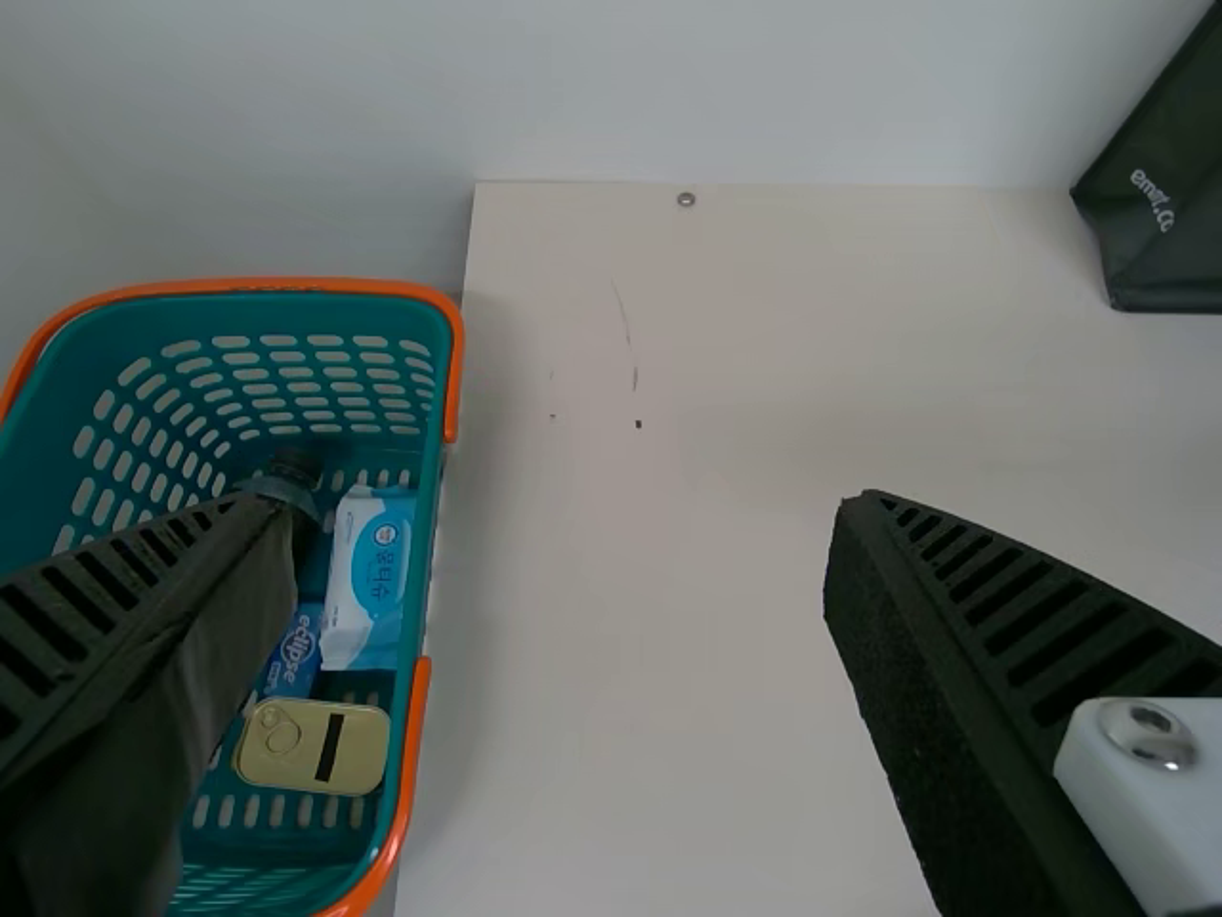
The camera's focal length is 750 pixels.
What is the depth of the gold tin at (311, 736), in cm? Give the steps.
Physical size ≈ 5.7 cm
Endpoints: (306, 791), (315, 700)
Size in the image = sqrt((315 - 306)^2 + (791 - 700)^2) = 91 px
Depth = focal length * physical size / size in the image = 750 * 5.7 / 91 = 47.0 cm
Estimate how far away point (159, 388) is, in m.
0.537
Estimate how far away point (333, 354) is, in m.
0.543
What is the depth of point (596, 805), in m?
0.400
